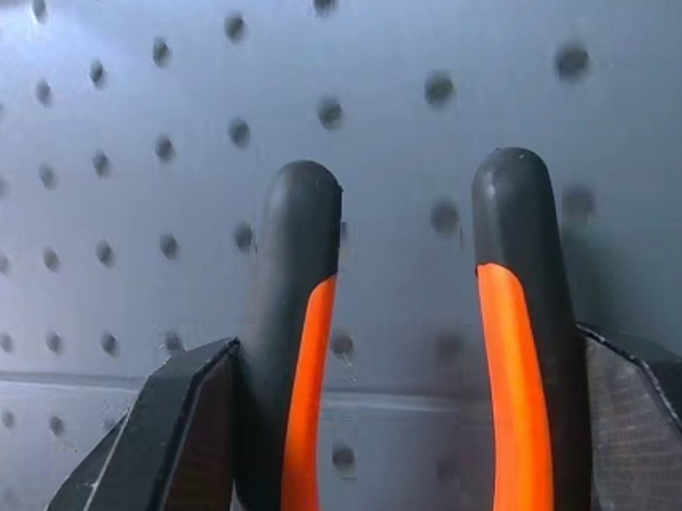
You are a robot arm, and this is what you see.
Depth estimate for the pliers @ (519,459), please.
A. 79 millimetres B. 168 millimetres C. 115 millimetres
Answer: A
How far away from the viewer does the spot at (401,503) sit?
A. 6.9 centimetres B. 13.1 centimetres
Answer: B
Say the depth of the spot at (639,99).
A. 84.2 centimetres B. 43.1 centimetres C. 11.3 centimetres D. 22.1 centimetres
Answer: C
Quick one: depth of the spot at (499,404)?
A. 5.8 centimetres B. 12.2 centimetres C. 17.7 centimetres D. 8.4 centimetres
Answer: D
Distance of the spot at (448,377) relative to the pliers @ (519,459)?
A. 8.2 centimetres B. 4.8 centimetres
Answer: B
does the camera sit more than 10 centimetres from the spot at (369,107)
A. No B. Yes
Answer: B
